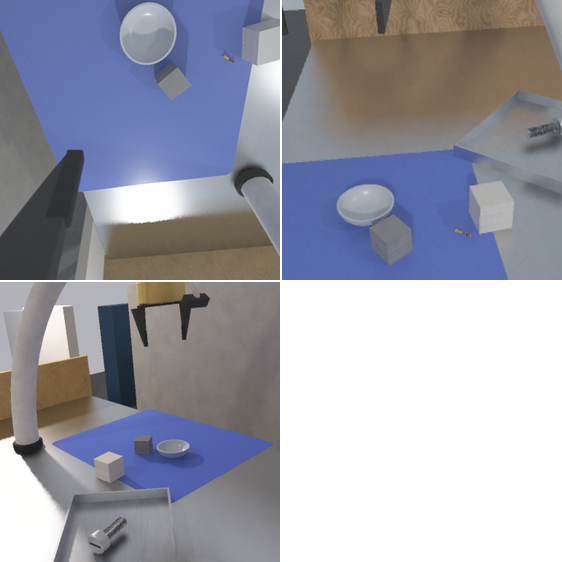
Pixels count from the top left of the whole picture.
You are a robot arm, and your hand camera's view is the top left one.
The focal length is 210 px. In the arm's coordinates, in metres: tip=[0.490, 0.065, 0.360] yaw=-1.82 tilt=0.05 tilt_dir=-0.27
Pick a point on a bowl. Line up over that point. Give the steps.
Bowl: at (148, 33)
Going straight down, the gripper lands at: (142, 44)
Gap right in the image: about 0.009 m
Gap up in the image: about 0.017 m
Image right, in the arm's axes = (cos(yaw), sin(yaw)) = (cos(-1.82), sin(-1.82)) = (-0.247, -0.969)
Image up, in the arm's axes = (-sin(yaw), cos(yaw)) = (0.969, -0.247)
Move = gap right * image right + gap up * image up = 0.009 * (-0.247, -0.969) + 0.017 * (0.969, -0.247) = (0.014, -0.013) m
New position = tip + move = (0.490, 0.065) + (0.014, -0.013) = (0.504, 0.052) m
Distance to move = sqrt(0.014^2 + (-0.013)^2) = 0.019 m
Lined up before the move (within 0.02 m)? 0.019 < 0.02, so yes
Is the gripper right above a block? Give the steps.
Block: at (172, 81)
Going straight down, the gripper lands at: (142, 44)
Gap right in the image: about 0.050 m
Gap up in the image: about -0.050 m
Image right, in the arm's axes = (cos(yaw), sin(yaw)) = (cos(-1.82), sin(-1.82)) = (-0.247, -0.969)
Image up, in the arm's axes = (-sin(yaw), cos(yaw)) = (0.969, -0.247)
Move = gap right * image right + gap up * image up = 0.050 * (-0.247, -0.969) + (-0.050) * (0.969, -0.247) = (-0.061, -0.036) m
New position = tip + move = (0.490, 0.065) + (-0.061, -0.036) = (0.429, 0.029) m
Distance to move = sqrt((-0.061)^2 + (-0.036)^2) = 0.071 m
Lined up (within 0.02 m)? 0.071 >= 0.02, so no
